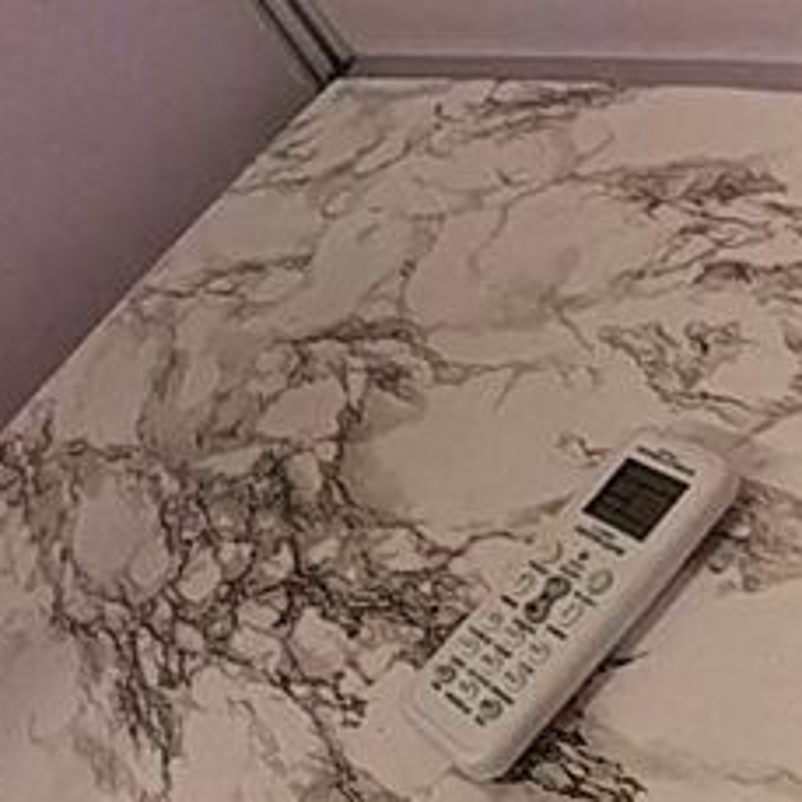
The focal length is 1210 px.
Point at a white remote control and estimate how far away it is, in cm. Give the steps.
Position in the image: (600, 565)
Edge pixels: (442, 744), (700, 448)
Size in pixels = √((700 - 442)² + (744 - 448)²) = 393 px
Physical size ≈ 12.8 cm
Distance = focal length × physical size / size in pixels = 1210 × 12.8 / 393 = 39.4 cm
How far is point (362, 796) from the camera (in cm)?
39.6
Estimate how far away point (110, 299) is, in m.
0.84
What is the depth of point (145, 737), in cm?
47.3
